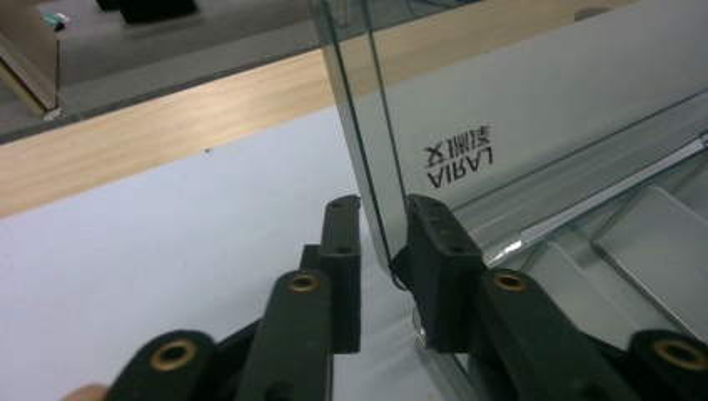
### depth from camera for pixel (22,40)
1.197 m

### Camera-to-pixel (293,196) range?
0.187 m

### ok so pixel (126,139) and pixel (239,186), which one is further away from the camera in this shot
pixel (126,139)

### What's the depth of pixel (283,126) in this frame?
0.219 m

### what depth is pixel (256,246) at
0.170 m

